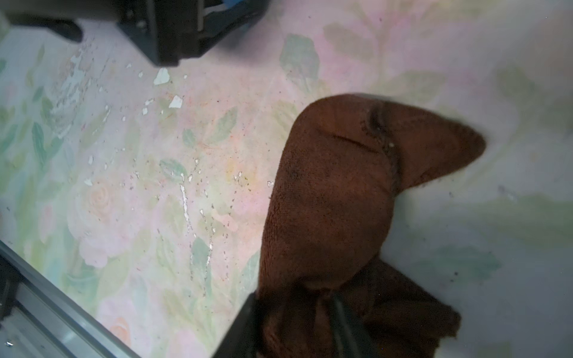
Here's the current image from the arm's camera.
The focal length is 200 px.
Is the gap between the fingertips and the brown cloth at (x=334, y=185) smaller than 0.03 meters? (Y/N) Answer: N.
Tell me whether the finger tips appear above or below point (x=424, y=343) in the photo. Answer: Above.
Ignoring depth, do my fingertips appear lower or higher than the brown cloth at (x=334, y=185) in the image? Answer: Lower.
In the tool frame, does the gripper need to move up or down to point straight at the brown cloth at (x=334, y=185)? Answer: Up.
